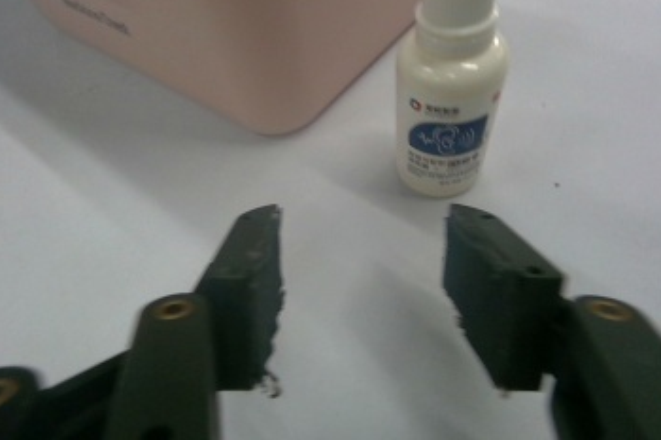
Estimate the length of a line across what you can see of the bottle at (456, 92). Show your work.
Real size: about 2.8 cm
Edges: (397, 92), (501, 92)
Apparent size = 501 - 397 = 104 px
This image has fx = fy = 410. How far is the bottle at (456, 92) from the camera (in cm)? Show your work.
Distance = focal length * real size / apparent size = 410 * 2.8 / 104 = 11.0 cm
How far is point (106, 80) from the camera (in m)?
0.21
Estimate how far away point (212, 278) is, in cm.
6.9
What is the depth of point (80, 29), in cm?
21.6
